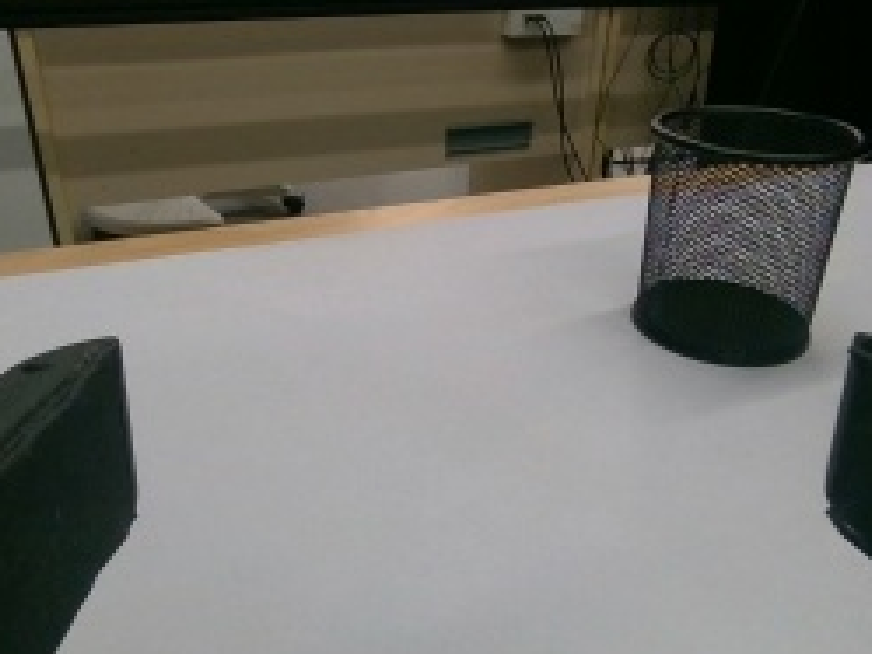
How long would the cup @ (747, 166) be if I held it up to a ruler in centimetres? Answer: 12.4 centimeters.
